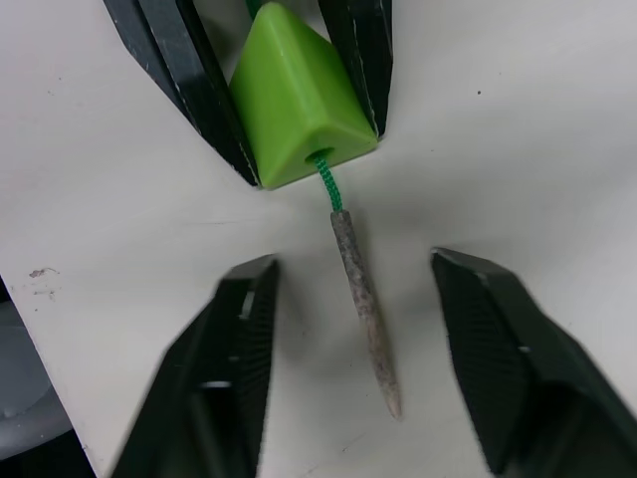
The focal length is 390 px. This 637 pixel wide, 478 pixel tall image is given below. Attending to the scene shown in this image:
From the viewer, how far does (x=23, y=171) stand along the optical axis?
0.363ft

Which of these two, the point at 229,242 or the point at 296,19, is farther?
the point at 229,242

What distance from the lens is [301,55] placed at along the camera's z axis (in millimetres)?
80

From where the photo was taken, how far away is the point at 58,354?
107mm

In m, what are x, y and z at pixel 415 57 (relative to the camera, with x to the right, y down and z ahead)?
(0.027, -0.049, 0.107)

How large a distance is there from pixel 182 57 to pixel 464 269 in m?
0.077

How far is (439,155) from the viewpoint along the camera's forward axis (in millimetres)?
106

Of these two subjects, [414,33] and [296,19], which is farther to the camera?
[414,33]

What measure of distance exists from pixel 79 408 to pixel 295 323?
64 millimetres

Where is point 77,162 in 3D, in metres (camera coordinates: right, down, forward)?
(-0.069, -0.021, 0.110)

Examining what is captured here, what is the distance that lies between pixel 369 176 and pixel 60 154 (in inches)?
3.47

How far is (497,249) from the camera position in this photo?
0.103 metres

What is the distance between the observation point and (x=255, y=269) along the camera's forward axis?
99 mm

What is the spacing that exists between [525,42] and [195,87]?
90mm

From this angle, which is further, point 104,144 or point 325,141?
point 104,144

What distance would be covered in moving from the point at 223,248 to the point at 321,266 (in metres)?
0.027

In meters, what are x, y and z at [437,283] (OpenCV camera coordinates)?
(0.031, 0.012, 0.103)

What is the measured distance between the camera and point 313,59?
8.3 cm

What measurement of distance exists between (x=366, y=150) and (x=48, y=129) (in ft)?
0.299

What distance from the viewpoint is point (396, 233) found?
0.105 metres

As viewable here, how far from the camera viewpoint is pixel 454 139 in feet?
0.347
